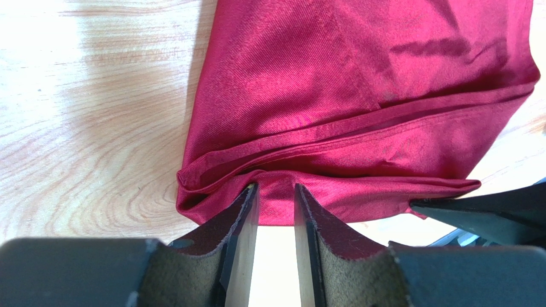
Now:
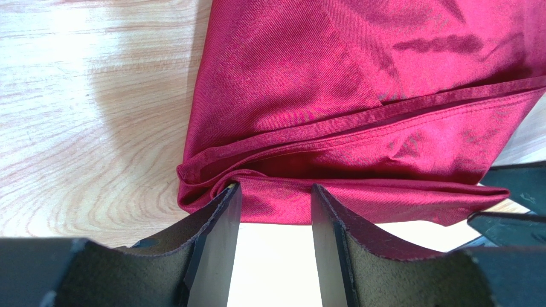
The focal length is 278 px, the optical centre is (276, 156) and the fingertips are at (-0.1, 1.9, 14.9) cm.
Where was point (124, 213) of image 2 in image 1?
[89, 223]
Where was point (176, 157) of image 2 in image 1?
[148, 160]
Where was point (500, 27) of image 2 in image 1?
[486, 32]
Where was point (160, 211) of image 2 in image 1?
[131, 219]
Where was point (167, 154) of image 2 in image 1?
[138, 156]
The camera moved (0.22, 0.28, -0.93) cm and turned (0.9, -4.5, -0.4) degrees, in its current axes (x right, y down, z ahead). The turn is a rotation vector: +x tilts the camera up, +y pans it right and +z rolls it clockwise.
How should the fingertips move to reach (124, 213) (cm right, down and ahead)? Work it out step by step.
Match in image 1: (89, 223)
Lens distortion: small
Corrected for the turn = (89, 223) rotated by (-0.9, 4.5, 0.4) degrees = (118, 223)
Shift in y = 223 - 213 = 10 px
Pixels from centre = 223 - 156 = 67 px
Depth = (focal length * move down - pixels from centre * move ahead) / shift = (278 * 0.28 - 67 * (-0.93)) / 10 = (77.84 - (-62.31)) / 10 = 140.15 / 10 = 14.0 cm
Right of the camera = (x - centre x) * depth / focal length = (124 - 276) * 14.0 / 278 = -7.7 cm
Down from the camera = (y - centre y) * depth / focal length = (213 - 156) * 14.0 / 278 = 2.9 cm
From the fingertips = (right, down, depth) - fingertips = (-7.7, 2.9, 14.0) - (-0.1, 1.9, 14.9) = (-7.6, 1.0, -0.9) cm
Would the fingertips close on that exact spot? no
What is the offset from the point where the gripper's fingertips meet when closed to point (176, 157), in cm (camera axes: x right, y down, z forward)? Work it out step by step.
Match in image 1: (148, 160)
Lens distortion: small
Corrected for the turn = (148, 160) rotated by (-0.9, 4.5, 0.4) degrees = (174, 163)
Shift in y = 163 - 157 = 6 px, too small to triangulate
Depth ≈ 13.4 cm
Right of the camera = (x - centre x) * depth / focal length = (176 - 276) * 13.4 / 278 = -4.8 cm
Down from the camera = (y - centre y) * depth / focal length = (157 - 156) * 13.4 / 278 = 0.0 cm
From the fingertips = (right, down, depth) - fingertips = (-4.8, 0.0, 13.4) - (-0.1, 1.9, 14.9) = (-4.7, -1.9, -1.5) cm
Would the fingertips close on that exact spot? no
